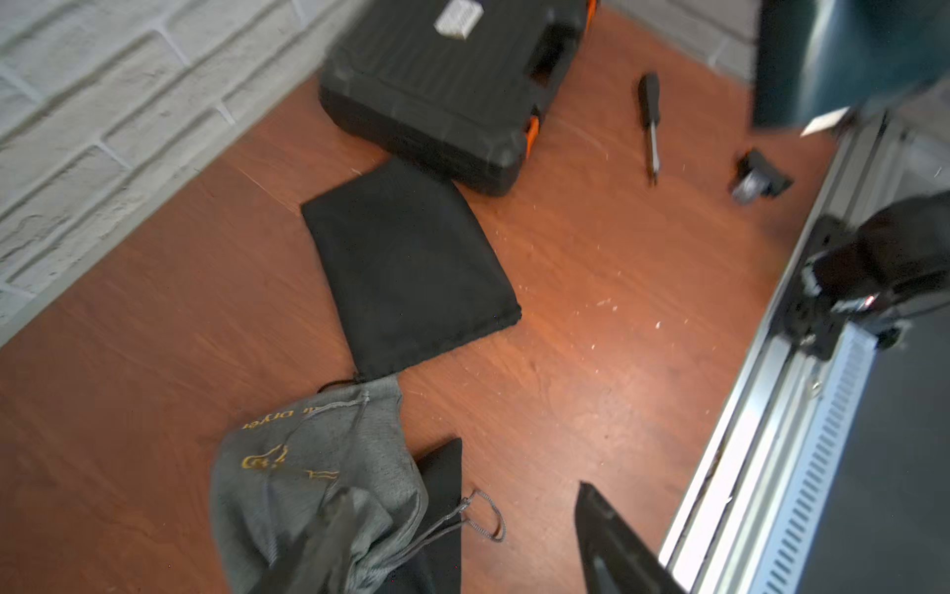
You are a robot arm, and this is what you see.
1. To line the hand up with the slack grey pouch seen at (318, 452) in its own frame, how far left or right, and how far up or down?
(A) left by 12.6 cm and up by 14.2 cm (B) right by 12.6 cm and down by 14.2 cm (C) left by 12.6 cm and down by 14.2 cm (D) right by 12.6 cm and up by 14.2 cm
(C)
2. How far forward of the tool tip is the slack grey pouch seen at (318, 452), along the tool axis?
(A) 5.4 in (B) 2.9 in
(A)
